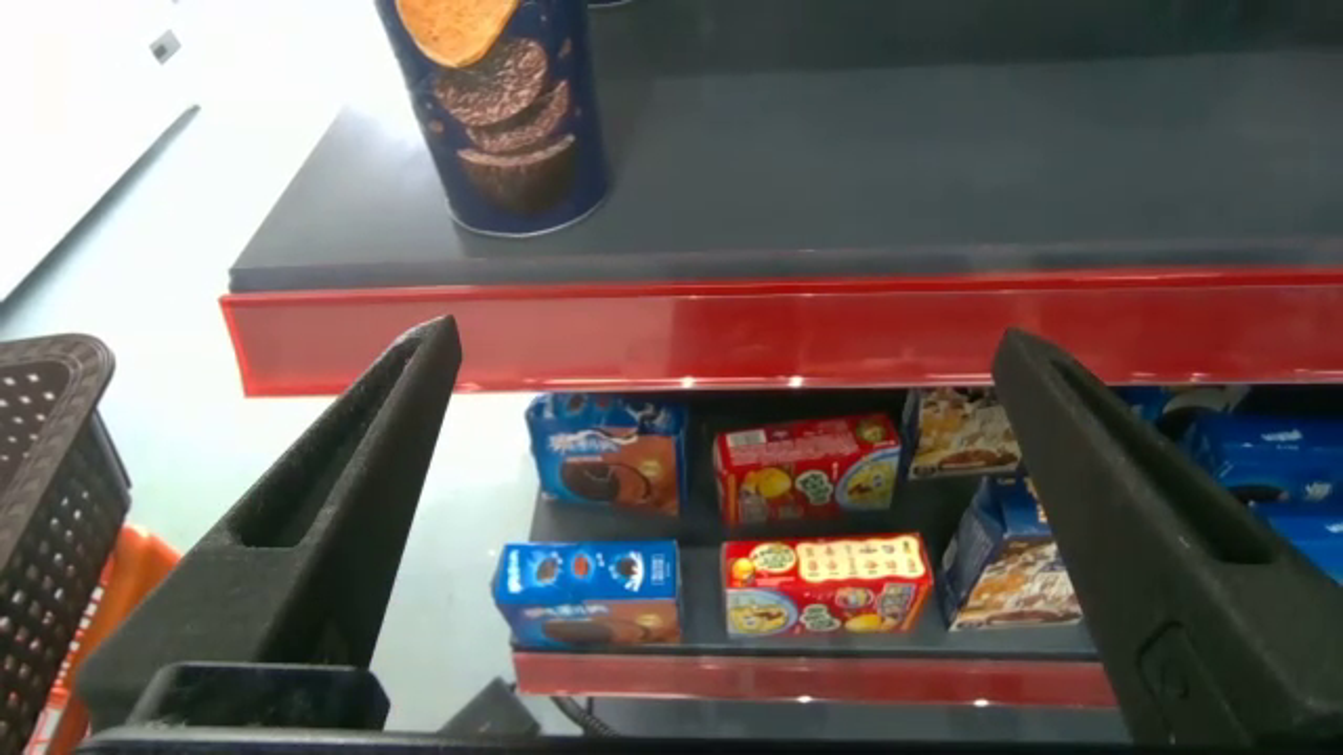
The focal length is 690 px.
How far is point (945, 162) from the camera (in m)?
0.269
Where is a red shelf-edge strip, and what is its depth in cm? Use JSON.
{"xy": [1228, 324], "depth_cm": 23.9}
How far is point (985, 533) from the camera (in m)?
0.439
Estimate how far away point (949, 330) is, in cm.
24.3
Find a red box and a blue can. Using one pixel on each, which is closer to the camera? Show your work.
Red box: pixel (819, 586), depth ≈ 46.8 cm
Blue can: pixel (492, 53), depth ≈ 20.2 cm
Comparison: 20.2 < 46.8
Closer: blue can
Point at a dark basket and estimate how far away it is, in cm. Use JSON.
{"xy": [64, 475], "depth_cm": 26.9}
